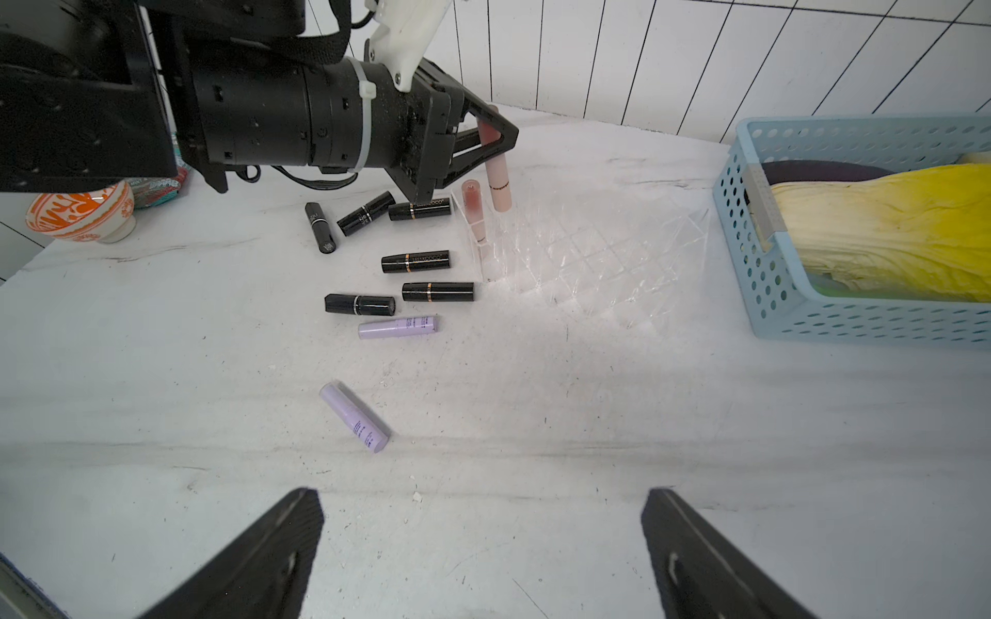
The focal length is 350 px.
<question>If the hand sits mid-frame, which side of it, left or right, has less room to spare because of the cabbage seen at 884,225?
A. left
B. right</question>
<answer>B. right</answer>
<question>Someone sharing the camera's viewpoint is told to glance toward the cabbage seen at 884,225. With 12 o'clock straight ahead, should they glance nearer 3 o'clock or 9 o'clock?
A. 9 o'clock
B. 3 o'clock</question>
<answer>B. 3 o'clock</answer>
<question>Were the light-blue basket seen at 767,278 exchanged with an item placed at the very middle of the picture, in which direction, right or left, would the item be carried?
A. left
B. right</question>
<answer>B. right</answer>
